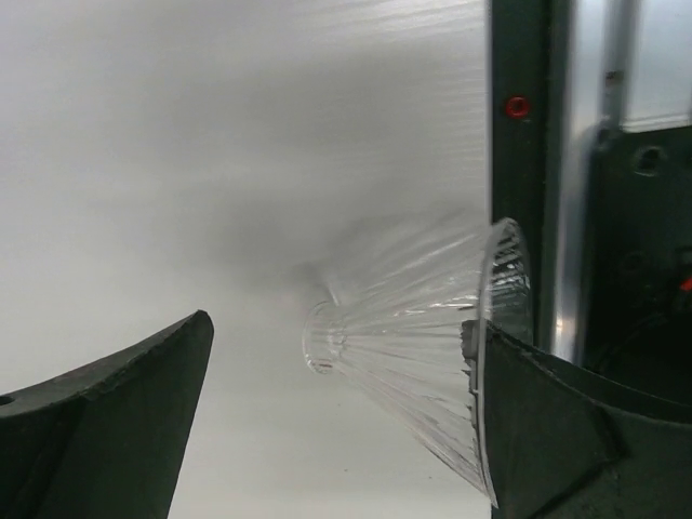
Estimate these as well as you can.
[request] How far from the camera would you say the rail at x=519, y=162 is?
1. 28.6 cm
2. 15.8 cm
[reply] 2.
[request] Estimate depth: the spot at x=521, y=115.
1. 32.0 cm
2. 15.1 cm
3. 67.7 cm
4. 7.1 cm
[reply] 2.
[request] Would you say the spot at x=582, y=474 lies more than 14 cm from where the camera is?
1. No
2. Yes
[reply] 1.
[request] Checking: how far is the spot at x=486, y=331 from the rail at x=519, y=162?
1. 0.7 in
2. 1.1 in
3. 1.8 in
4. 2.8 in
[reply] 4.
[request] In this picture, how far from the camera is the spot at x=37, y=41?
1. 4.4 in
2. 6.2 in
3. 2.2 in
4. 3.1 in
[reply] 2.
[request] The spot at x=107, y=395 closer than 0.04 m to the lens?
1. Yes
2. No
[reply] 2.
